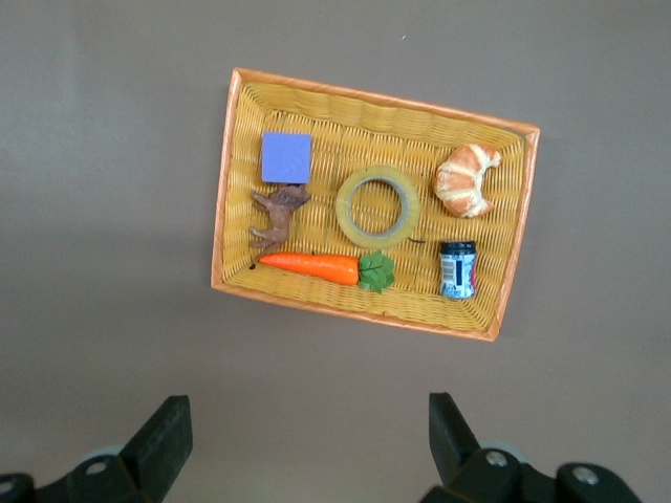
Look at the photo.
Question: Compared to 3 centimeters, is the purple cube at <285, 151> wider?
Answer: Yes

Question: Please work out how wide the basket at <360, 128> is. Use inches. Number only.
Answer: 15.5

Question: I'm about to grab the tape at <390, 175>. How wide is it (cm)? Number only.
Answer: 11.1

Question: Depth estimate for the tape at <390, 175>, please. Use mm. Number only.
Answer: 532

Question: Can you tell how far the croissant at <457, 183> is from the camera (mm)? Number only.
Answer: 528

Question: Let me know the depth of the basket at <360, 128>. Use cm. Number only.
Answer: 56.1

